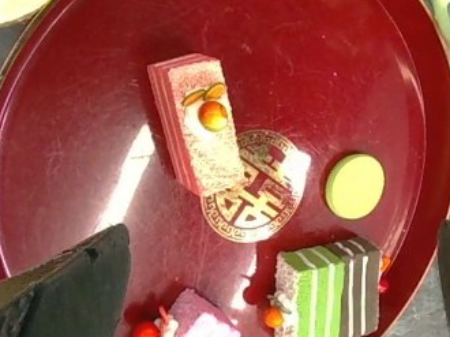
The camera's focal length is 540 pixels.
> Were the green macaron moved across to the gripper's other side, would it appear left of the gripper in the image?
yes
> To drag the green macaron away from the centre of the photo, which way should it be pulled, left or right?
right
> The gripper is over the pink-and-orange cake slice seen at (195, 123) and must go to the green striped slice seen at (326, 298). Which way across the image should it move, left or right?
right
> If this photo were flipped upside down, would the green macaron appear above the pink-and-orange cake slice seen at (195, 123)?
yes
> If the pink-and-orange cake slice seen at (195, 123) were shoved sideways into the green striped slice seen at (326, 298), which side of the pink-and-orange cake slice seen at (195, 123) would take the hit, left or right, as the camera sees it?
right
